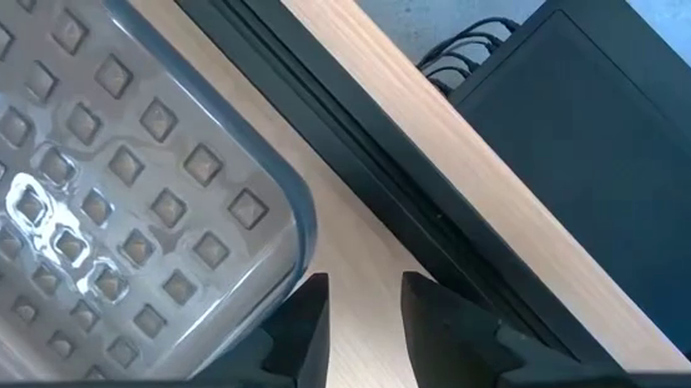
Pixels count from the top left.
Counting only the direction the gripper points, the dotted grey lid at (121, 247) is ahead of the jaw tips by 1.5 cm.
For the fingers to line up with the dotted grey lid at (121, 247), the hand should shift 7.4 cm to the left.
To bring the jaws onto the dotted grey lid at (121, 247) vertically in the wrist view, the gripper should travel 0.6 cm up.
